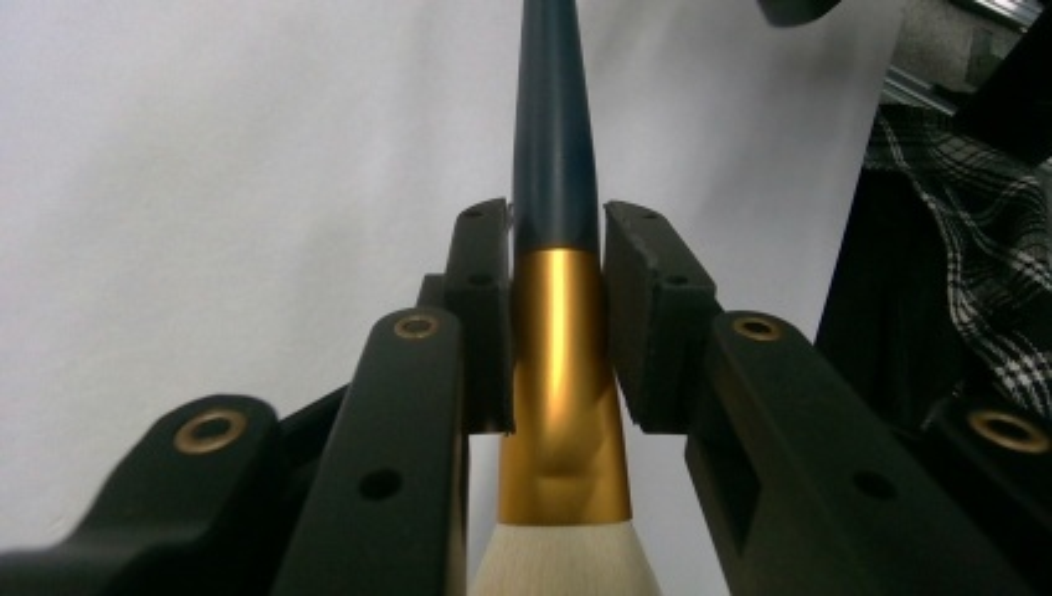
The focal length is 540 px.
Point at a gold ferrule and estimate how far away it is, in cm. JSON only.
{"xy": [564, 478], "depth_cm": 9.3}
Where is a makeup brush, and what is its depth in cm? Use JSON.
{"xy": [579, 532], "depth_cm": 9.0}
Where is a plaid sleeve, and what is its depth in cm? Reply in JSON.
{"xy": [981, 192], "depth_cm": 26.2}
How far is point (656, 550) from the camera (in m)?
0.166
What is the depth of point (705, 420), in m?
0.082
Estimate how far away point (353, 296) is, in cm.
17.6
